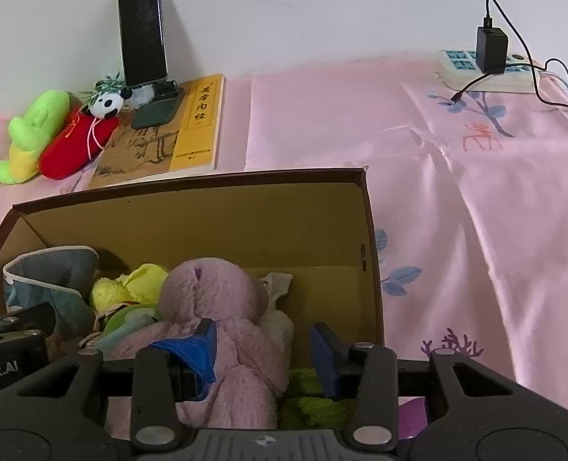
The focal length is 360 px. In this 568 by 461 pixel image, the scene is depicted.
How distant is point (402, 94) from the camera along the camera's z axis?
48.6 centimetres

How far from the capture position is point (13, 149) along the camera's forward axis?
463 millimetres

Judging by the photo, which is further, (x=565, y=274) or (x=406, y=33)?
(x=406, y=33)

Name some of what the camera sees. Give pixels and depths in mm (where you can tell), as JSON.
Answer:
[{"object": "fuzzy mauve plush bear", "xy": [217, 311]}, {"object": "pink cloth", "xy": [490, 223], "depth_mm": 325}]

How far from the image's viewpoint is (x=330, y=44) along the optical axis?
54.9cm

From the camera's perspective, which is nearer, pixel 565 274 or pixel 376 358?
pixel 376 358

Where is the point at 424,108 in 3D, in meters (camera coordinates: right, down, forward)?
(0.192, -0.166, 0.459)

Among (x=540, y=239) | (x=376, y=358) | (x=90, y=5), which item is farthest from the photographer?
(x=90, y=5)

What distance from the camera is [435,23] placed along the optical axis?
1.671 feet

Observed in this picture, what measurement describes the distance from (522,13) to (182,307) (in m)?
0.704

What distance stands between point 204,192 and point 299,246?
3.53 inches

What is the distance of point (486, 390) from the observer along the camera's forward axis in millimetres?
67

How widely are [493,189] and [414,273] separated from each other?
0.482 ft

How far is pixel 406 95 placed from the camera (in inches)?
18.98

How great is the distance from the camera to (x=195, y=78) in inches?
23.03

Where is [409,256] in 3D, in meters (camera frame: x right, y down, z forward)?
(0.112, 0.023, 0.318)

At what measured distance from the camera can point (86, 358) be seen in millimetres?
75

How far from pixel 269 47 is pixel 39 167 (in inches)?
16.39
